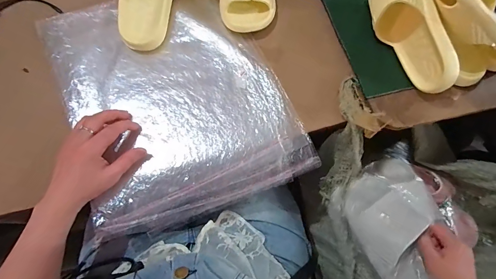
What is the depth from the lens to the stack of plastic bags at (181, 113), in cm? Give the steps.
Edge pixels: (91, 223), (320, 159)
Actual span parallel to the image plane ~ 39.7 cm
Span in pixels = sqrt((320 - 91)**2 + (223 - 159)**2) = 238 px
Focal length ~ 290 px
Depth = focal length * actual span / span in pixels = 290 * 39.7 / 238 = 48.4 cm
